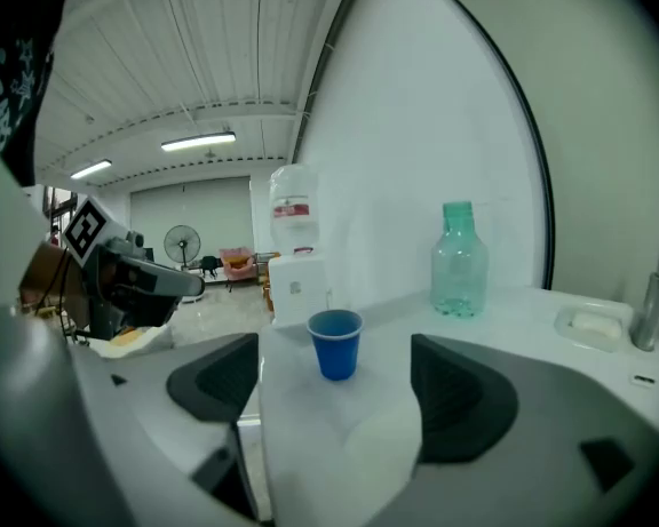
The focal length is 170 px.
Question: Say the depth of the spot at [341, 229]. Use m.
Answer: That's 1.331 meters.

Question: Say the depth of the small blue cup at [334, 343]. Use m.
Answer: That's 0.189 meters.

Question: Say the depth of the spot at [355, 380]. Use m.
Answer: That's 0.204 meters.

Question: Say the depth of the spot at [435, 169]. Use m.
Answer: That's 0.458 meters.

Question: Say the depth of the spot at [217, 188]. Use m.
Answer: That's 3.426 meters.

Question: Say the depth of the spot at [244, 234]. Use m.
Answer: That's 3.775 meters.

